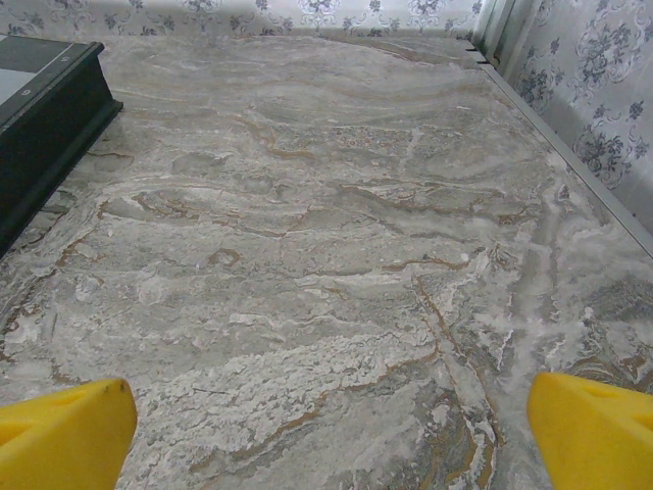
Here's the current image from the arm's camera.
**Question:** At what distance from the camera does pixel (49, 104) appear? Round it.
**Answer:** 21 cm

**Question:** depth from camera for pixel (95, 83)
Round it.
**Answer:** 25 cm

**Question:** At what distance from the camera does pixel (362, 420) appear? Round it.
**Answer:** 15 cm

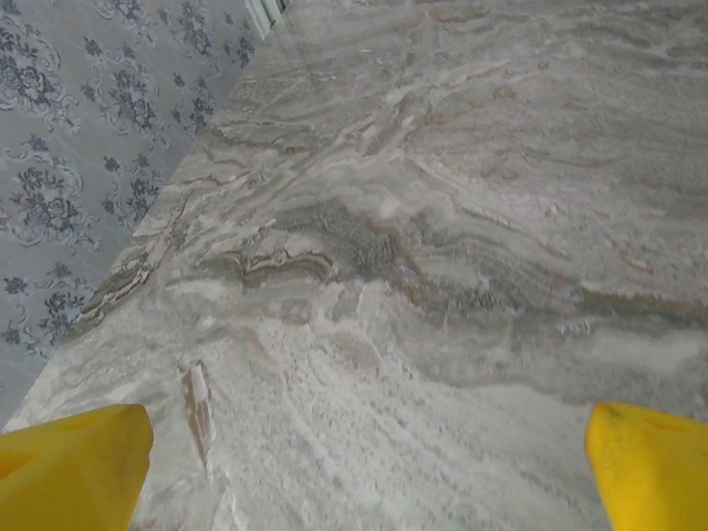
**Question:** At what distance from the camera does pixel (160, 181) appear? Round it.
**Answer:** 39 cm

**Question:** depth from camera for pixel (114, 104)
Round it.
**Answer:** 35 cm

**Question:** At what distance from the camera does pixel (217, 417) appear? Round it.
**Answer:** 19 cm

